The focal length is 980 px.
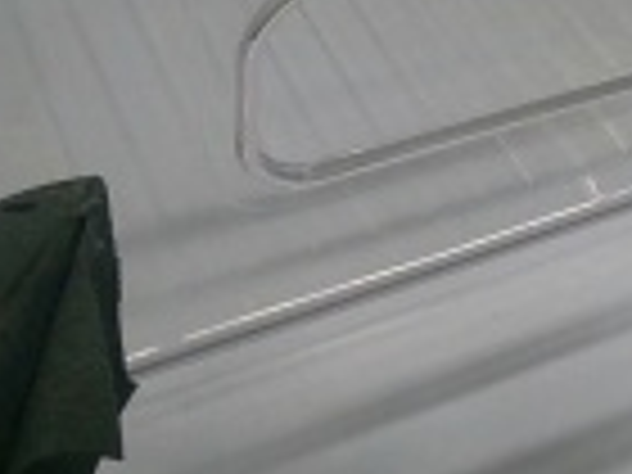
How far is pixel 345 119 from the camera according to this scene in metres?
0.185

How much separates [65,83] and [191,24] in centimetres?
1.4

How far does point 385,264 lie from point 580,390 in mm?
39

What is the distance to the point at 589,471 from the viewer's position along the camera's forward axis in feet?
0.487

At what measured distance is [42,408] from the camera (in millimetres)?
87

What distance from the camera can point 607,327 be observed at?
0.164 meters

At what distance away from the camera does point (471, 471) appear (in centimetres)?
14.7

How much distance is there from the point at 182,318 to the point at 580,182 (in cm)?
7.7

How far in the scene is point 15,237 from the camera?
92 millimetres

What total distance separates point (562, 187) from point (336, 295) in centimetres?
4.9

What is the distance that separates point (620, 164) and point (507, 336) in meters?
0.045

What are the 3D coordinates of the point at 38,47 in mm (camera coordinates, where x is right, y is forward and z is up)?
(-26, 94, 17)

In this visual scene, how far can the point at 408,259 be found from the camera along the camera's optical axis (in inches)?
6.61

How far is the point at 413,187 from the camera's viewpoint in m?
0.177

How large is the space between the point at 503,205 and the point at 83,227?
0.097 m

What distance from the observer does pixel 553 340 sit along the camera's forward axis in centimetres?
16.2

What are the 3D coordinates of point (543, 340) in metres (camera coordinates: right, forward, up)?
(0.038, 0.162, -0.018)

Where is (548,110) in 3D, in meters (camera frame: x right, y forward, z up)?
(0.044, 0.184, 0.023)
